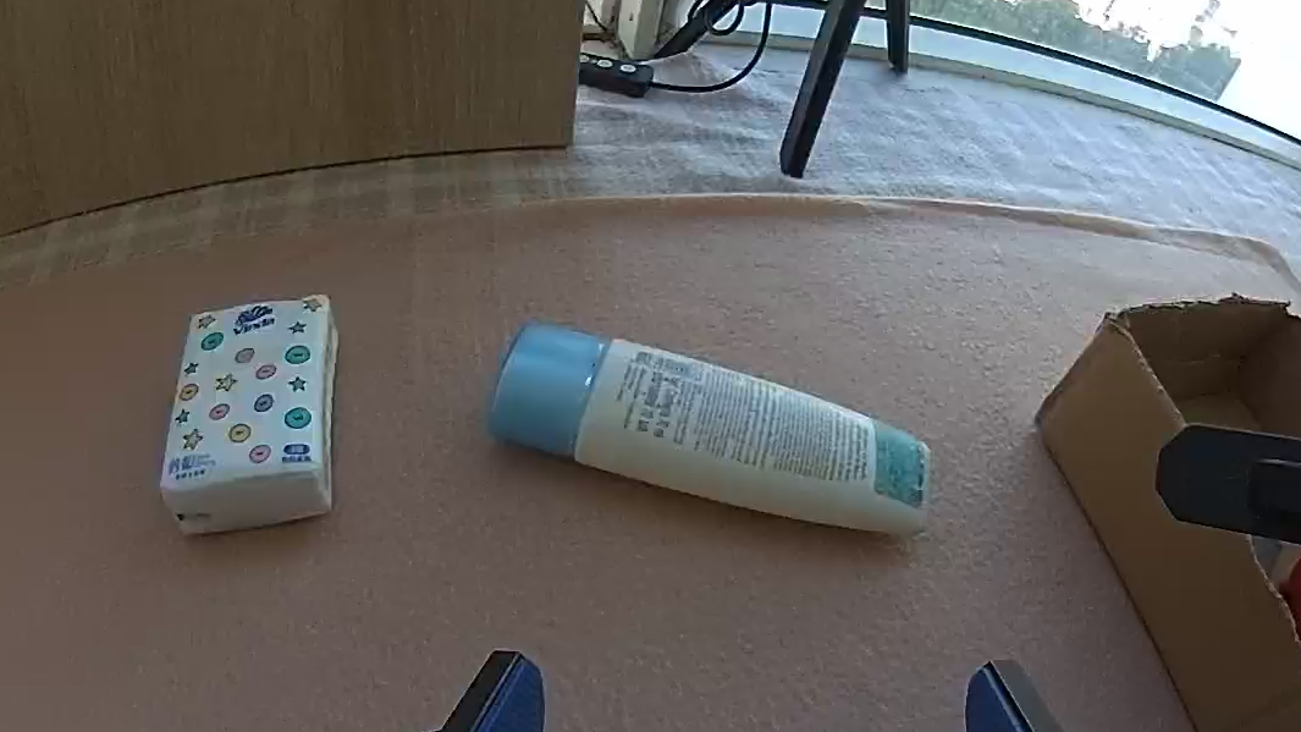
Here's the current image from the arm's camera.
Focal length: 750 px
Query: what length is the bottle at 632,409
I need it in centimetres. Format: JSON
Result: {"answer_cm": 14}
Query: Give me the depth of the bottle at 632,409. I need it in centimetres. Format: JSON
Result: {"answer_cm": 22}
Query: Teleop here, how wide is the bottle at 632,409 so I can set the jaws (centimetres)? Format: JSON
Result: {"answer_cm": 4}
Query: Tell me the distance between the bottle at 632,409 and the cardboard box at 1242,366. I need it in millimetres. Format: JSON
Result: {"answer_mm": 323}
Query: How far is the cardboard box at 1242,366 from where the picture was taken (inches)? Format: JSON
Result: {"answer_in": 13}
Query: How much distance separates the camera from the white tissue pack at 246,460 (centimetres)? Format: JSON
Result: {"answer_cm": 18}
